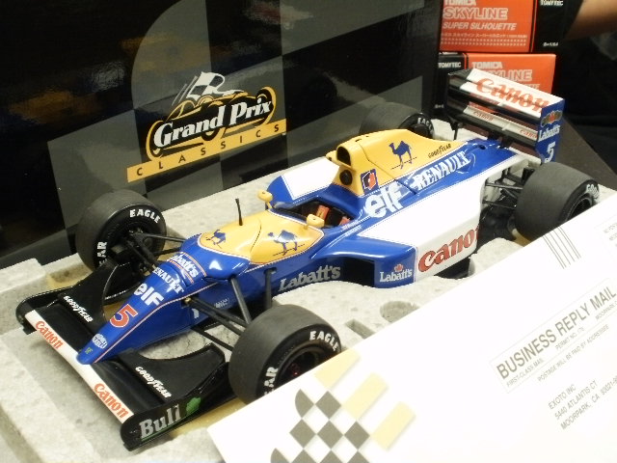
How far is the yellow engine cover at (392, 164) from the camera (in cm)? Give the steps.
Endpoints: (347, 189), (455, 141)
Actual size ≈ 5.2 cm
Size in the image = √((455 − 347)² + (189 − 141)²) = 118 px
Focal length ≈ 780 px
Depth = focal length × actual size ÷ size in the image = 780 × 5.2 ÷ 118 = 34.4 cm
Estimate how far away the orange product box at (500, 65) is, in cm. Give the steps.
Endpoints: (436, 79), (553, 81)
Actual size ≈ 8.6 cm
Size in the image = √((553 − 436)² + (81 − 79)²) = 117 px
Depth = focal length × actual size ÷ size in the image = 780 × 8.6 ÷ 117 = 57.3 cm
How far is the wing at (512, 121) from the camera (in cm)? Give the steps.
Endpoints: (446, 92), (560, 132)
Actual size ≈ 5.8 cm
Size in the image = √((560 − 446)² + (132 − 92)²) = 121 px
Depth = focal length × actual size ÷ size in the image = 780 × 5.8 ÷ 121 = 37.4 cm
